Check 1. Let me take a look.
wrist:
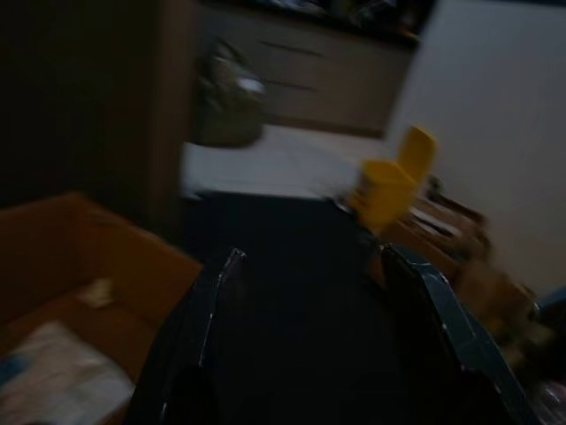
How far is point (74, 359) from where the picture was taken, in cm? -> About 42.6 centimetres from the camera.
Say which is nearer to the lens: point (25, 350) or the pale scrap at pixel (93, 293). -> The closer one is point (25, 350).
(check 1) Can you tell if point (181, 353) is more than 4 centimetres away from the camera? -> Yes.
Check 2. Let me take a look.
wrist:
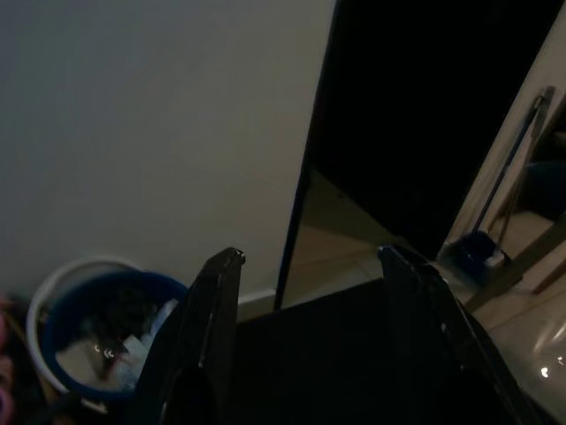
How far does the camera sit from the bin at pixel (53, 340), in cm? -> 58.5 centimetres, roughly.
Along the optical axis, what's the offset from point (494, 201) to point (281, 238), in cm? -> Looks like -47.4 centimetres.
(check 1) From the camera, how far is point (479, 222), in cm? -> The camera is 113.5 centimetres from point (479, 222).
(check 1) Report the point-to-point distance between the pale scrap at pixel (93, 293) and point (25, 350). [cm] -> About 11.5 centimetres apart.
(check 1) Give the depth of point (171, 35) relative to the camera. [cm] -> About 49.8 centimetres from the camera.
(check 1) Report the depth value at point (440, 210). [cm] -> Roughly 110.4 centimetres from the viewpoint.
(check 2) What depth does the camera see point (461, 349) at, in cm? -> Roughly 6.9 centimetres from the viewpoint.
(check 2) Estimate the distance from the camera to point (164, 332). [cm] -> Estimated at 7.6 centimetres.
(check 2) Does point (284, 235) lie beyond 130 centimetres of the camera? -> No.
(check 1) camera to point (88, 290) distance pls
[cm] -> Estimated at 53.4 centimetres.
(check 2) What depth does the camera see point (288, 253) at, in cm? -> I'd estimate 103.6 centimetres.
